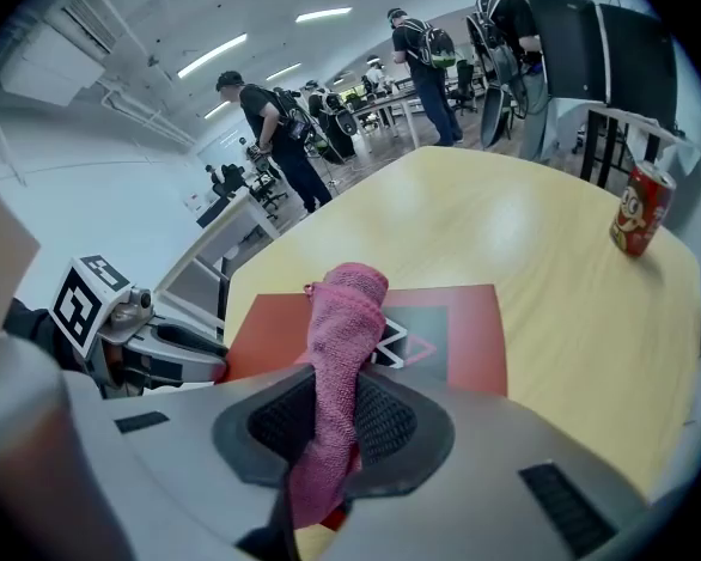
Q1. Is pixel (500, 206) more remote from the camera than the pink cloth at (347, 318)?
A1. Yes.

